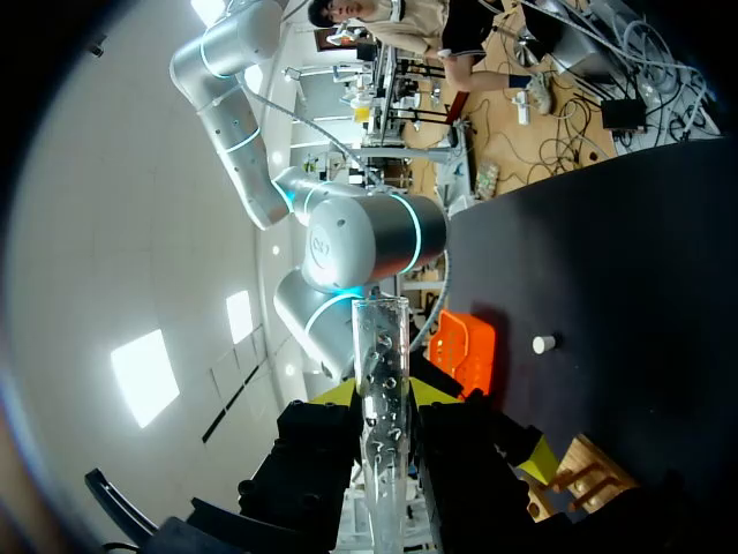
Quick one: the surface at (442, 171) nearer the lens than the surface at (273, 252)? (yes/no)
yes

How far away does the surface at (174, 291) sit from the point where this was shot (feet)?
The photo places the surface at (174, 291) at a depth of 5.2 ft.

For the surface at (287, 218) and the surface at (369, 122), how much farther from the camera is the first (feet)?
The offset in depth of the surface at (287, 218) relative to the surface at (369, 122) is 2.5 ft.

Give me the depth of the surface at (542, 287). Use feet.
The surface at (542, 287) sits 0.9 ft from the camera.

What's the z-distance of the surface at (452, 314) from the camera (feet)?
The distance from the camera to the surface at (452, 314) comes out to 1.6 ft.

